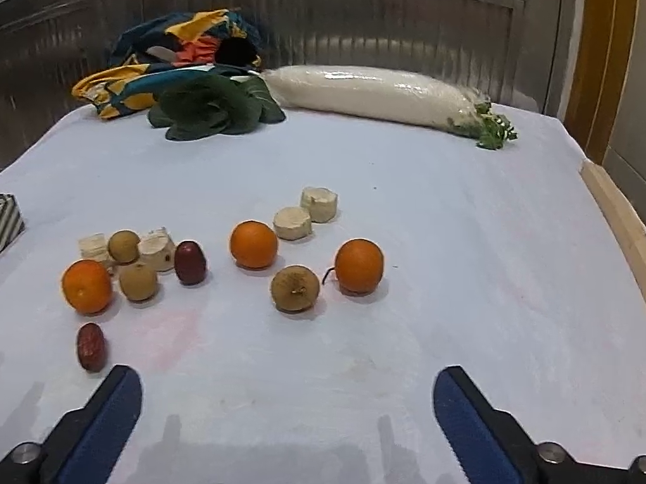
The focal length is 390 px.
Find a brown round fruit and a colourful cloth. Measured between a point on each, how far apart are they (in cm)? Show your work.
Brown round fruit: at (294, 285), depth ≈ 22.1 cm
Colourful cloth: at (135, 77), depth ≈ 52.8 cm
Gap in the image plane ≈ 38.4 cm
Depth gap = 52.8 − 22.1 = 30.7 cm
Straight-line distance = √(gap in the image plane² + depth gap²) = √(38.4² + 30.7²) = 49.2 cm
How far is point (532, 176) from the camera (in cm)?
37.2
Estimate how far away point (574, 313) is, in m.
0.22
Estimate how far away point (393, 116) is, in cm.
47.0
